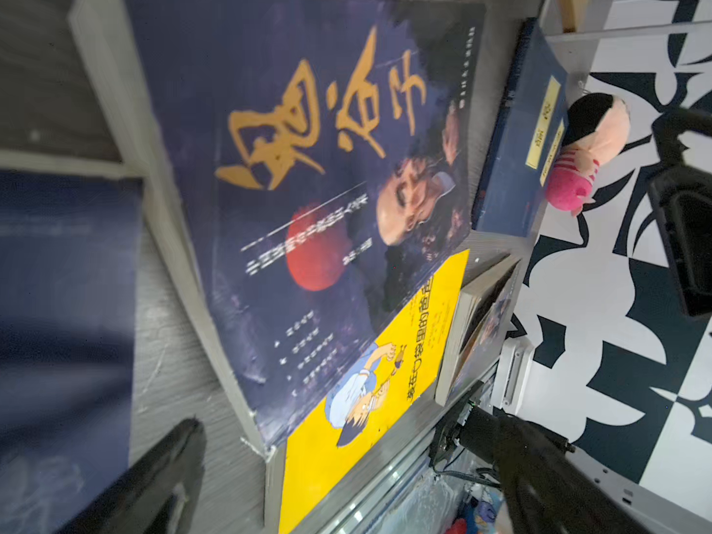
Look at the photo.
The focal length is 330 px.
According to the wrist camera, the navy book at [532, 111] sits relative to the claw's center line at 5.7 cm up.
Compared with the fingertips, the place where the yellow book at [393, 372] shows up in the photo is higher.
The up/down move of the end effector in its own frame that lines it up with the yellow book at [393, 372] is 10.5 cm down.
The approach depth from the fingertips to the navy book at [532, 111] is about 30.8 cm.
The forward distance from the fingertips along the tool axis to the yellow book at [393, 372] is 12.7 cm.
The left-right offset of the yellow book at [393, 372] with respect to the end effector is 3.8 cm right.
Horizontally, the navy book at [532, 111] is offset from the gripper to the right.
